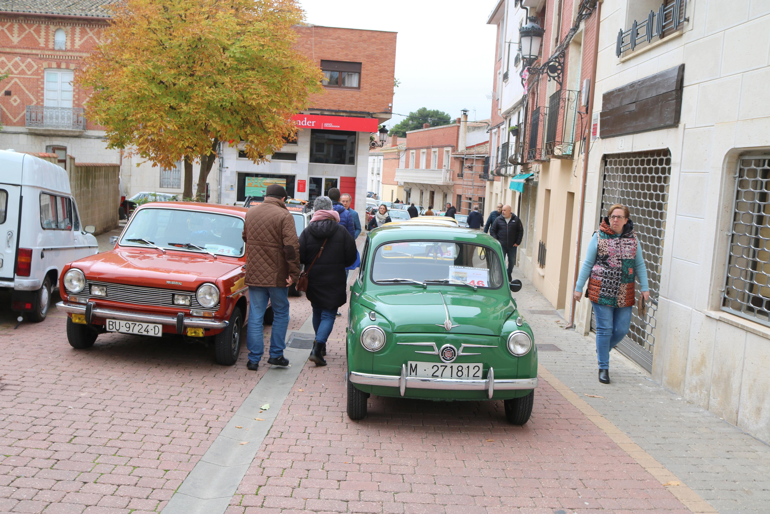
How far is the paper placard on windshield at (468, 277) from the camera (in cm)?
639.5
